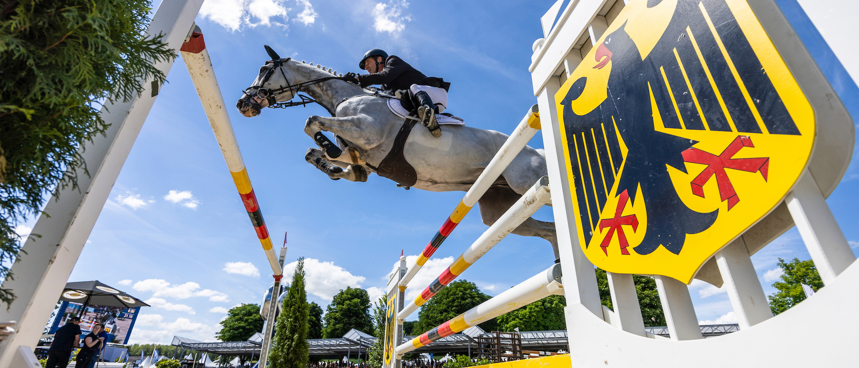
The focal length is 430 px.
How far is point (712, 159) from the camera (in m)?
1.431
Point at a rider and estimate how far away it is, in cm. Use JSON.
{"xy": [404, 82], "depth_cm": 438.6}
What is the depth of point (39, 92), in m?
1.404
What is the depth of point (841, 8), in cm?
129.4
